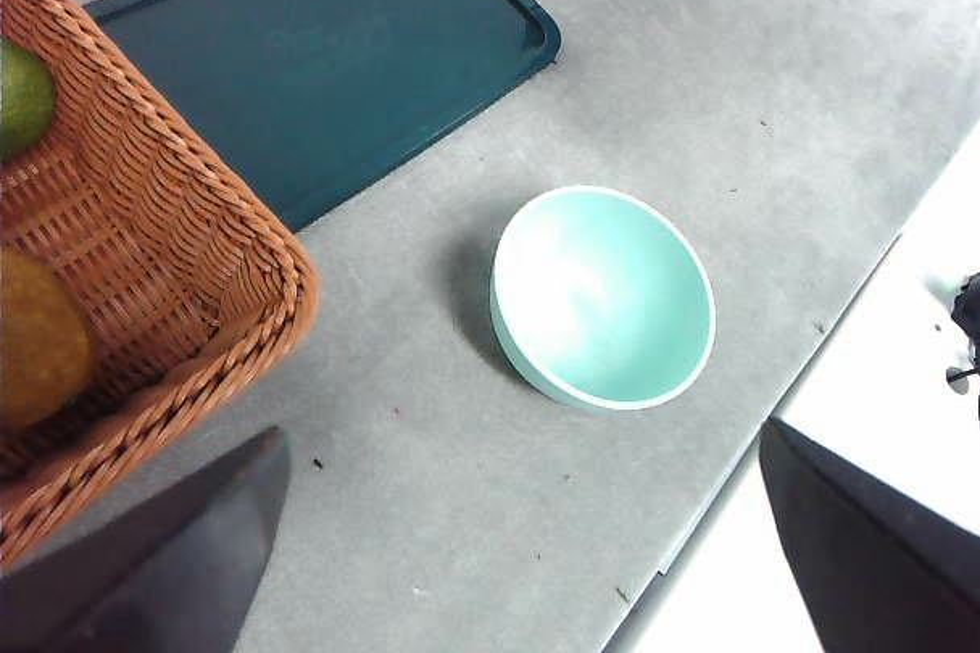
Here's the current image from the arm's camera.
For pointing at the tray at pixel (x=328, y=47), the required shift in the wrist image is up.
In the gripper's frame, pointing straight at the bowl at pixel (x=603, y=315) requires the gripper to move down.
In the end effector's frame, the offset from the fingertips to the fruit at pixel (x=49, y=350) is 0.179 meters left, 0.054 meters down and 0.140 meters forward.
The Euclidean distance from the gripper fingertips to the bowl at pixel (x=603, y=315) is 0.305 meters.
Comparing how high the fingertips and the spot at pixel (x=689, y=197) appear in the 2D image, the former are lower.
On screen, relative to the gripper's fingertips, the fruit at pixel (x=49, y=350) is higher.
